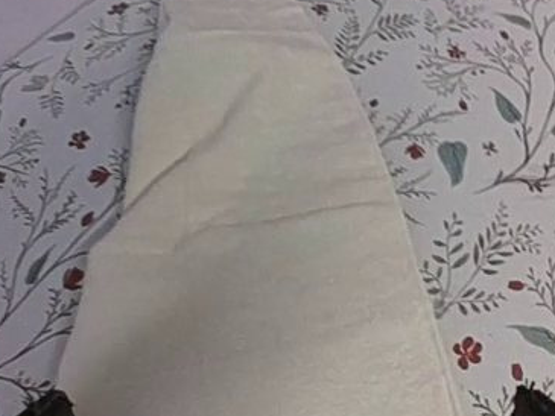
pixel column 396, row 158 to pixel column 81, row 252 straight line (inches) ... 8
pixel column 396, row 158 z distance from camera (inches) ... 12
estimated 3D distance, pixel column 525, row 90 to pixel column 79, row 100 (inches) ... 13
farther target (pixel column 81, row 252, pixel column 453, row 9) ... pixel column 453, row 9
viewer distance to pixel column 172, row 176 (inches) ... 13
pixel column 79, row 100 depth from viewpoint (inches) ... 15
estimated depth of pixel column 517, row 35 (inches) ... 14
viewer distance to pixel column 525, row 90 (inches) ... 13
